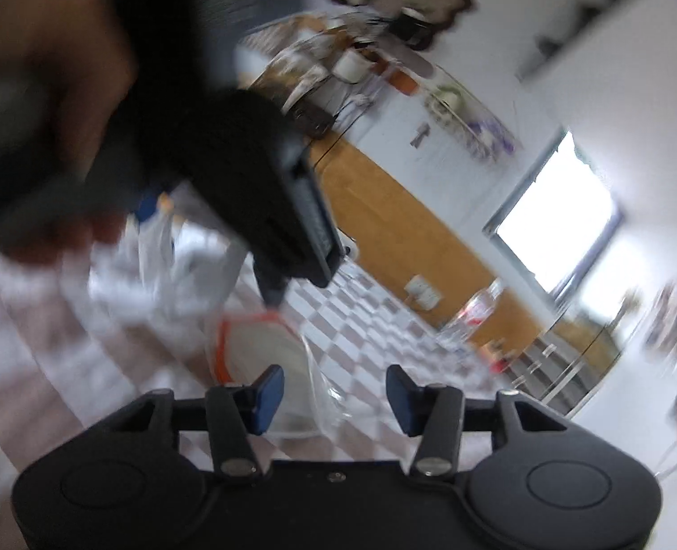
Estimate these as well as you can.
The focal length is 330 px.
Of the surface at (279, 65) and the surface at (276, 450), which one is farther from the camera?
The surface at (279, 65).
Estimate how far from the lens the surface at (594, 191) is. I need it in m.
About 1.44 m.
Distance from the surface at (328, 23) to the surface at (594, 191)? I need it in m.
About 1.71 m.
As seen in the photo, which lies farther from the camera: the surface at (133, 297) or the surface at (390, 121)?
The surface at (390, 121).
